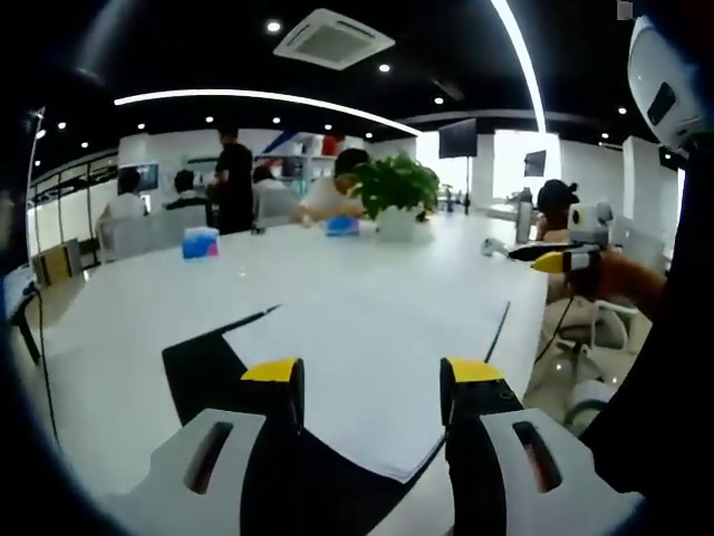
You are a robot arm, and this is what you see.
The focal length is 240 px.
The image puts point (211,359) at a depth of 0.23 metres.
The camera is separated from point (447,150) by 2.06 metres.
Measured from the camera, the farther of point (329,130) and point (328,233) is point (329,130).
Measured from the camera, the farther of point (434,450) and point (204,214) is point (204,214).
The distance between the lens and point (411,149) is 5.61 metres.
